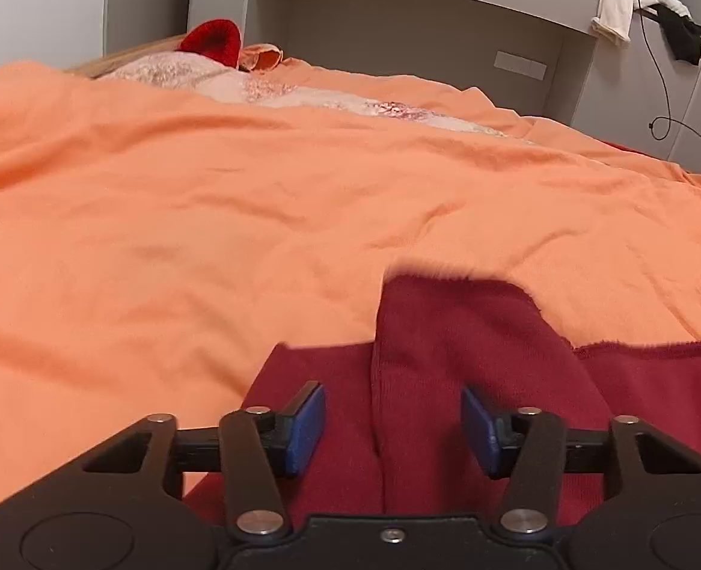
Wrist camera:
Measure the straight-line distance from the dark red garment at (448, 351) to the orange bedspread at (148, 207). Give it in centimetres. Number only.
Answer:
26.2
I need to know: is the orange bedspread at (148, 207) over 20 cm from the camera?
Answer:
yes
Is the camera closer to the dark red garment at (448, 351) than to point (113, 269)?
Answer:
yes
